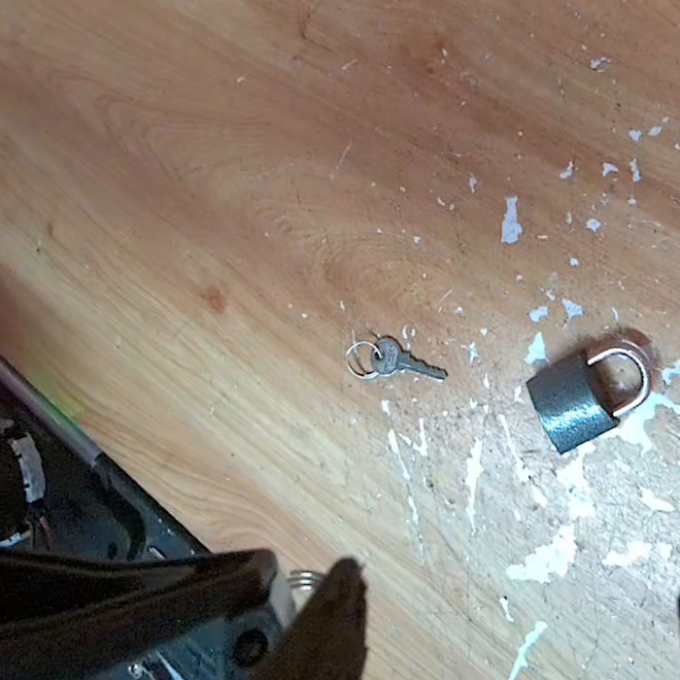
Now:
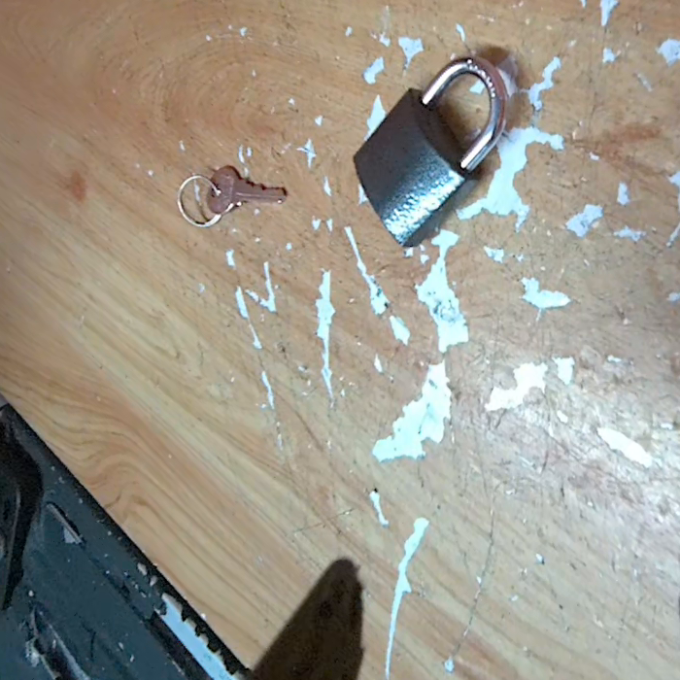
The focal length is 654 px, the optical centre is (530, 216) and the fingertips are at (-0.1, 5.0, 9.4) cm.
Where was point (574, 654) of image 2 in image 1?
out of view
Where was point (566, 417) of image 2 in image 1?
[661, 579]
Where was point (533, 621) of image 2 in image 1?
out of view
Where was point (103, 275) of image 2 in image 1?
[241, 381]
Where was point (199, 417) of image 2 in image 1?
[341, 516]
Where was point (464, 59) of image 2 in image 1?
[620, 338]
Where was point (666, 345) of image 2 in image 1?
out of view
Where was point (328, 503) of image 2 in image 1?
[462, 599]
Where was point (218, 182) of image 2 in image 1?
[381, 348]
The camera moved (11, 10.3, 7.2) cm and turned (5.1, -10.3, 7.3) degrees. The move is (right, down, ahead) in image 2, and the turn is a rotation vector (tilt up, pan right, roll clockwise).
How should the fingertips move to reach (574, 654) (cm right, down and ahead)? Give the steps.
In image 1: out of view, so can't triangulate
Estimated depth ≈ 16.6 cm
Right of the camera ≈ 1.1 cm
Down from the camera ≈ 10.4 cm
Offset = (right, down, depth) - fingertips = (1.1, 10.4, 16.6) - (-0.1, 5.0, 9.4) = (1.2, 5.4, 7.2) cm
Would closing now pinch that exact spot? no
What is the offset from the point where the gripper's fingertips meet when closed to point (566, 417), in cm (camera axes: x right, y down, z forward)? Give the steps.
In image 1: (661, 579)
Lens distortion: small
With the camera's turn undone = (661, 579) rotated by (-5.1, 10.3, -7.3) degrees = (857, 656)
Parallax in x = 857 - 566 = 291 px
Pixels from centre = 857 - 530 = 327 px
Depth = (focal length * move right - pixels from centre * move ahead) / parallax = (654 * 11 - 327 * 7.2) / 291 = (7194 - 2354.4) / 291 = 4839.6 / 291 = 16.6 cm
Right of the camera ≈ 0.9 cm
Down from the camera ≈ 4.8 cm
Offset = (right, down, depth) - fingertips = (0.9, 4.8, 16.6) - (-0.1, 5.0, 9.4) = (1.0, -0.2, 7.2) cm
Would closing now pinch that exact spot? no
